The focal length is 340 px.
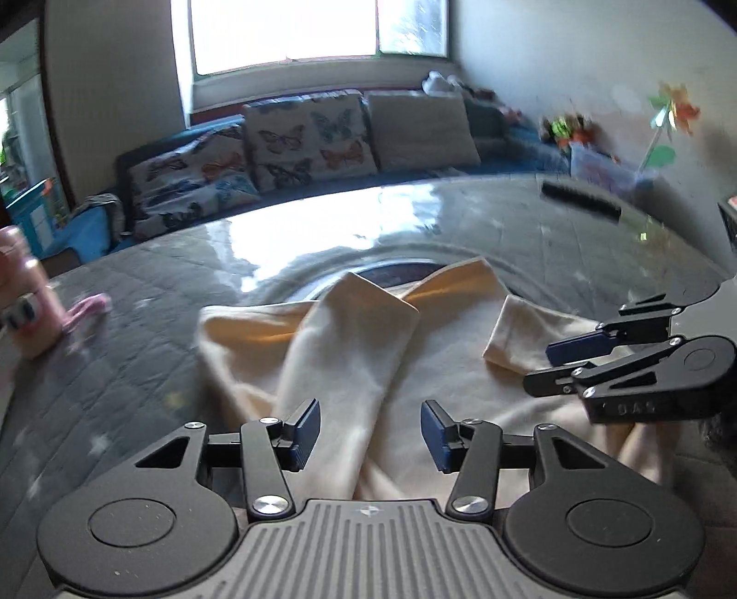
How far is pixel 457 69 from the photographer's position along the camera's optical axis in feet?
6.772

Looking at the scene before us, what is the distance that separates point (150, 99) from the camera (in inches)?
46.75

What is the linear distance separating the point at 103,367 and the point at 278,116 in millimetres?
1488

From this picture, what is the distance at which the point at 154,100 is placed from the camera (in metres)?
1.198

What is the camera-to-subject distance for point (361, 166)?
1.494 meters

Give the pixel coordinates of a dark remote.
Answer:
[581, 201]

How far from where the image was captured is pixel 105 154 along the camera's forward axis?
123.8 centimetres

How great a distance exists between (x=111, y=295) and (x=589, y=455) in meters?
0.458

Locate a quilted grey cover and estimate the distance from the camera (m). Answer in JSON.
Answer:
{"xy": [138, 369], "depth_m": 0.242}

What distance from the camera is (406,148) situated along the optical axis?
61.22 inches

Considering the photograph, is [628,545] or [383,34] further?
[383,34]

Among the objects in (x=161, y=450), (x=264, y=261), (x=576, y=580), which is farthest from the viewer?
(x=264, y=261)

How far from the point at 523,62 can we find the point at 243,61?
1.964m

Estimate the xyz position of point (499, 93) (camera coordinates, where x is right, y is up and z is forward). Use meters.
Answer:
(0.982, 1.811, 2.102)

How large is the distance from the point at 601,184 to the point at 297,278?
1.691 metres

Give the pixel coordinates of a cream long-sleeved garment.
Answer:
(350,369)

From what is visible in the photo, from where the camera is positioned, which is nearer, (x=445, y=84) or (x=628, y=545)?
(x=628, y=545)

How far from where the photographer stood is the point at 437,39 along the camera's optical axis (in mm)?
1981

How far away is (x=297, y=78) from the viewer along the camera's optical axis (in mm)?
1829

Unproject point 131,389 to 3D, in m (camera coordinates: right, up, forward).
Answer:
(-0.195, -0.051, 0.226)
